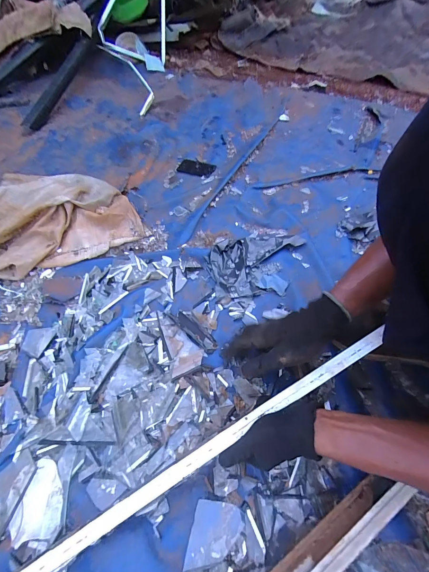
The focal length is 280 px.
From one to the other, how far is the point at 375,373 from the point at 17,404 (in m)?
0.60

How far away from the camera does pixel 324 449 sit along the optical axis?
12.60 inches

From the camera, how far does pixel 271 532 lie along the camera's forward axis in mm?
352

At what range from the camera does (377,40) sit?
1211mm

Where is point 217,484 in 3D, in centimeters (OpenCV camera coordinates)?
(0.3, 27.3, 38.2)

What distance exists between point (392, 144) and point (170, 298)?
2.539 ft

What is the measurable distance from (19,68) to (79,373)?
120.2 centimetres

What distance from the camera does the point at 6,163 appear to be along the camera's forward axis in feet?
2.60

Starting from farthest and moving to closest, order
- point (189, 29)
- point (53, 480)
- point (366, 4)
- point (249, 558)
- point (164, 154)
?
1. point (366, 4)
2. point (189, 29)
3. point (164, 154)
4. point (53, 480)
5. point (249, 558)

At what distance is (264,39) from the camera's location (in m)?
1.22

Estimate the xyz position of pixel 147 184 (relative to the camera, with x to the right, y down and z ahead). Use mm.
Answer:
(-181, -272, 747)

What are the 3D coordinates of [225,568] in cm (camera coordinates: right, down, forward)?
(1.3, 34.1, 33.4)

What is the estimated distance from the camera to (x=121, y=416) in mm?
432

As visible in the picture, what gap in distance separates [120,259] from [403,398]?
57.8 centimetres

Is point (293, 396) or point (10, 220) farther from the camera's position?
point (10, 220)

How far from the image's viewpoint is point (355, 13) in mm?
1348

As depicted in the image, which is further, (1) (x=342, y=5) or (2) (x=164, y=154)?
(1) (x=342, y=5)

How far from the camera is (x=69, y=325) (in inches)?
20.23

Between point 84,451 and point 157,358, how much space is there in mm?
169

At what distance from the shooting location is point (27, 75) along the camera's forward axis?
105.4cm

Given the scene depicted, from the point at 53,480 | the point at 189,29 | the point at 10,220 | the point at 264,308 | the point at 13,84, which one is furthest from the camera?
the point at 189,29

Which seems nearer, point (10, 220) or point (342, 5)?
point (10, 220)

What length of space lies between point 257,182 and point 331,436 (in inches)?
23.62
